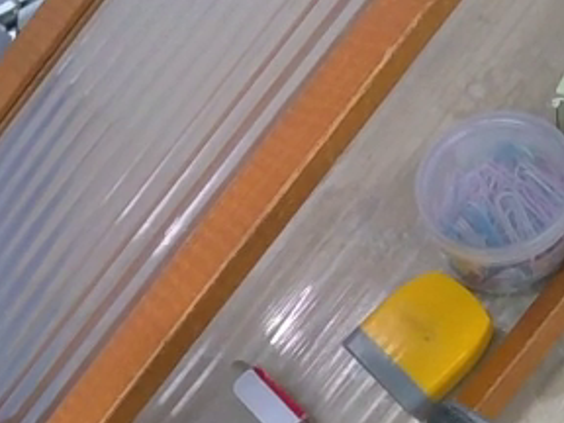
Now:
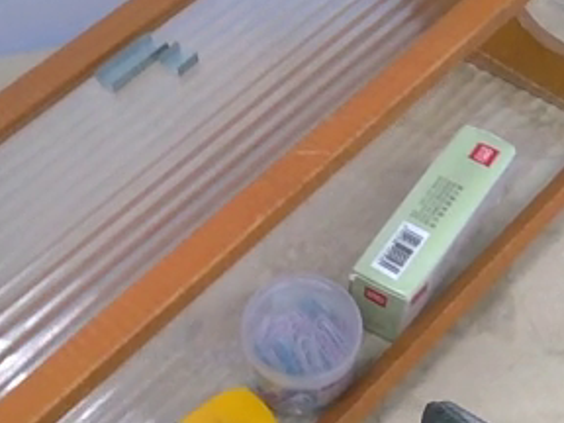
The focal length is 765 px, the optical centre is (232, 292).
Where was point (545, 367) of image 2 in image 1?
out of view
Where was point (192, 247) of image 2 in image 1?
[305, 112]
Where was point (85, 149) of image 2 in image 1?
[165, 19]
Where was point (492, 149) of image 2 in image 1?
out of view
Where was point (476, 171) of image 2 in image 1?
out of view
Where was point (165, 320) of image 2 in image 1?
[283, 217]
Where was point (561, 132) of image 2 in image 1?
out of view
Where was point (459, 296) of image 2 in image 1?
out of view
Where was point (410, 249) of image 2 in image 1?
out of view
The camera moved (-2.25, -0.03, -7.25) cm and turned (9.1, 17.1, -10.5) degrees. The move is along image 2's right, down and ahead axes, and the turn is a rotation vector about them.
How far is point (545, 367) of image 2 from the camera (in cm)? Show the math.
In image 1: out of view, so can't triangulate
Depth ~ 40.6 cm
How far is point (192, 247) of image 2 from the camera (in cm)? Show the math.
In image 1: (305, 112)
Lens distortion: small
Corrected for the turn = (305, 112) rotated by (-9.1, -17.1, 10.5) degrees = (97, 231)
Shift in x = 97 - 192 = -95 px
Pixels from centre = 97 - 232 = -135 px
Depth = (focal length * move right - pixels from centre * move ahead) / shift = (765 * (-2.25) - (-135) * (-7.25)) / (-95) = (-1721.25 - 978.75) / (-95) = -2700 / (-95) = 28.4 cm
